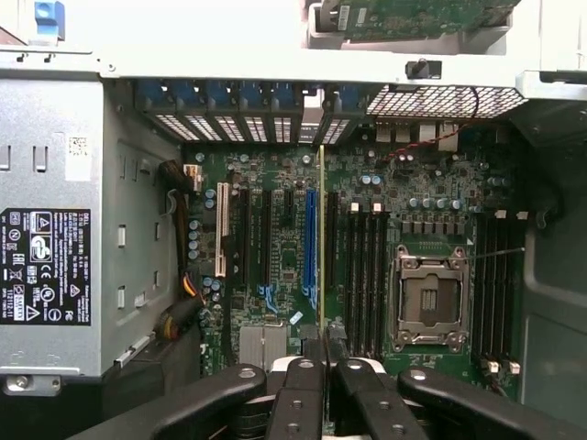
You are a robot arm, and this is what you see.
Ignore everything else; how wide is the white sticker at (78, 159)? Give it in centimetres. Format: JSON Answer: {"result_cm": 1.3}
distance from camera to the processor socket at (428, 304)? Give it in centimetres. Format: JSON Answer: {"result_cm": 34.2}
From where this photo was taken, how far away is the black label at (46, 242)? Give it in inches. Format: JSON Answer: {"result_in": 7.7}
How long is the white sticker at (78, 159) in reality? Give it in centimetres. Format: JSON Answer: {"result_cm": 2.4}
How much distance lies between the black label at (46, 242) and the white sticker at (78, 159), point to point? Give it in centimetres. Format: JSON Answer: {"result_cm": 4.8}
